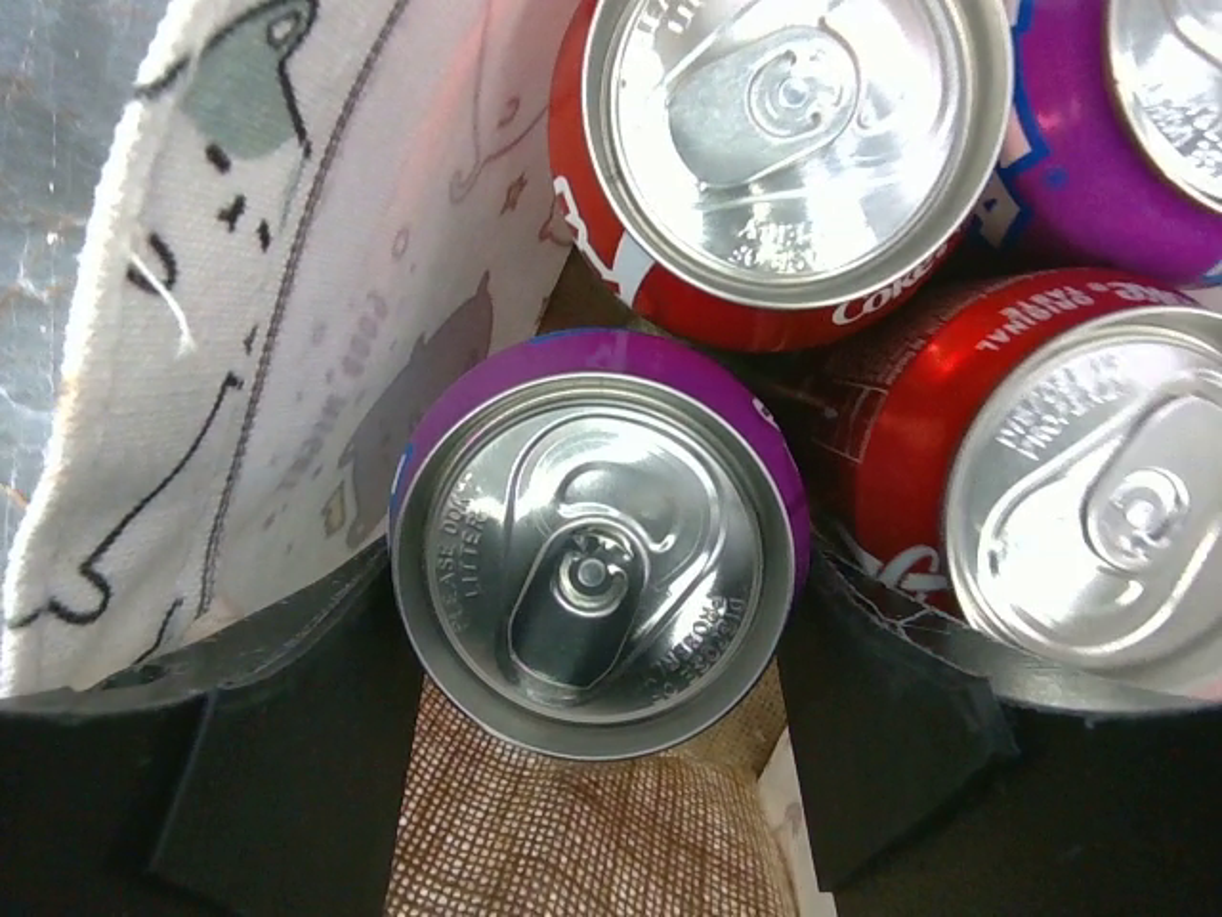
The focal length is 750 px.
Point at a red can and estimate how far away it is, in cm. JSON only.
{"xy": [875, 411], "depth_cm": 10.6}
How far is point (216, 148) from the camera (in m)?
0.074
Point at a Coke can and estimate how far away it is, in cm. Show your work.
Location: (770, 167)
Edges: (554, 175), (988, 175)
Size in the image = 988 − 554 = 434 px
Physical size ≈ 5.5 cm
Distance = focal length × physical size / size in the image = 750 × 5.5 / 434 = 9.5 cm
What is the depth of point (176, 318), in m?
0.078
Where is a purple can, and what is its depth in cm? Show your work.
Location: (600, 520)
Edges: (599, 329), (599, 759)
Size in the image = 759 − 329 = 430 px
Physical size ≈ 6.1 cm
Distance = focal length × physical size / size in the image = 750 × 6.1 / 430 = 10.6 cm
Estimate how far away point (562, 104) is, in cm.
9.9
